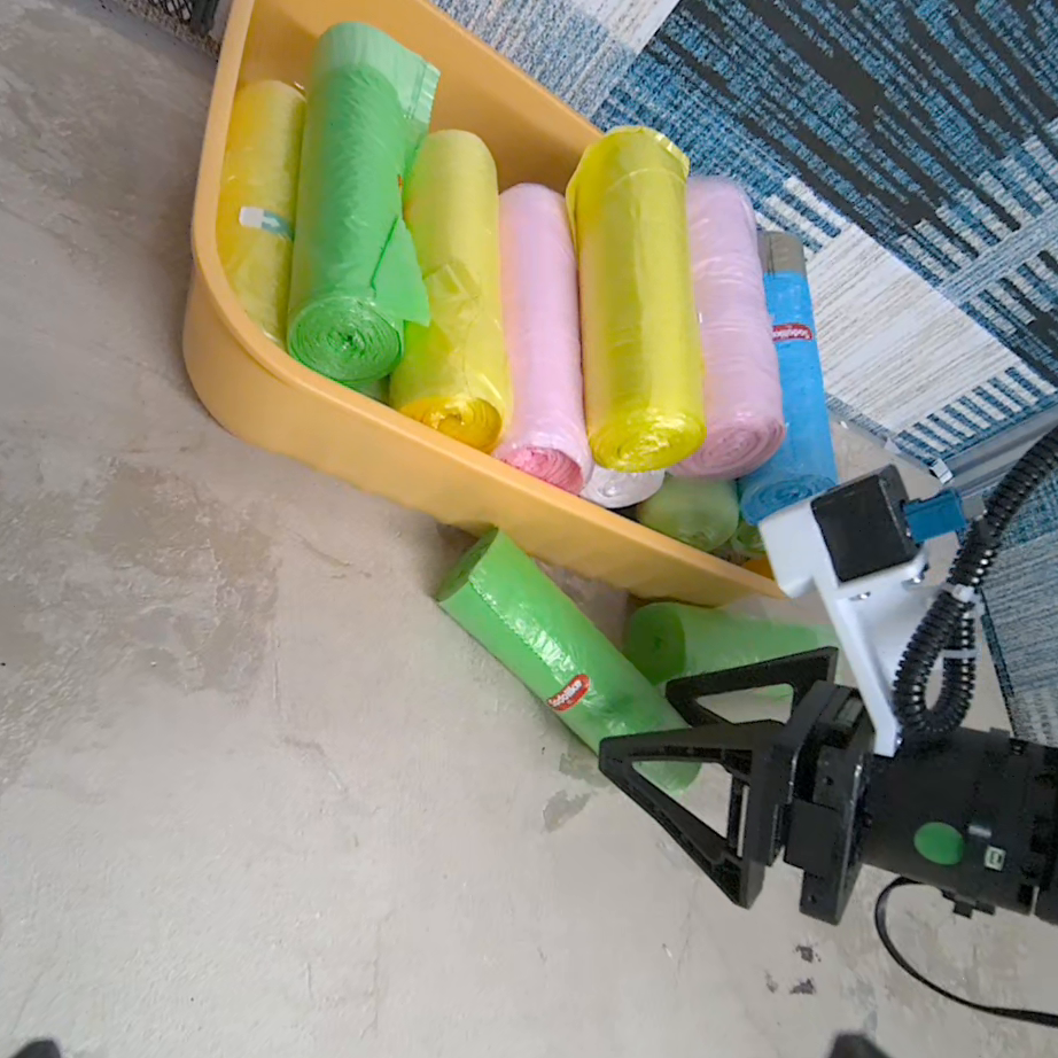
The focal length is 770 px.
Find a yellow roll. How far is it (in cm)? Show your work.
Position in the image: (628, 185)
Opposite edges: (623, 127), (647, 470)
Size in pixels = sqrt((647 - 623)^2 + (470 - 127)^2) = 344 px
Actual size ≈ 14.5 cm
Distance from the camera = focal length * actual size / size in pixels = 770 * 14.5 / 344 = 32.5 cm
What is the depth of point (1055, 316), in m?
0.603
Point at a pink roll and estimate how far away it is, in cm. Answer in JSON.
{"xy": [743, 401], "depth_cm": 32.9}
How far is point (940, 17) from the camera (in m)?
0.416
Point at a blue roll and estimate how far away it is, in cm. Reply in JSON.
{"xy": [796, 472], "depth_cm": 35.4}
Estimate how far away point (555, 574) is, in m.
0.395
